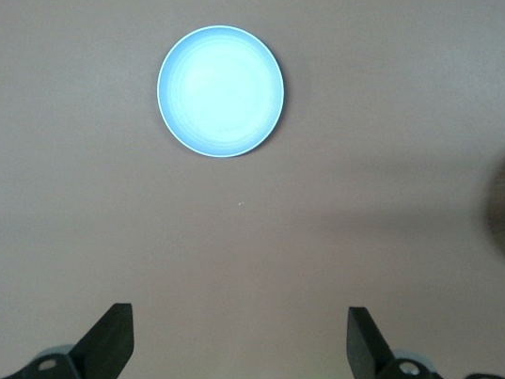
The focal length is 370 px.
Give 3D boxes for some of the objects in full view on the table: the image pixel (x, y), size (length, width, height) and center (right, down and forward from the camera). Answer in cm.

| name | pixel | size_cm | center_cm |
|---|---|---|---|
| light blue plate | [221, 91] | [19.4, 19.3, 1.9] | [-4.9, -15.3, 57.9] |

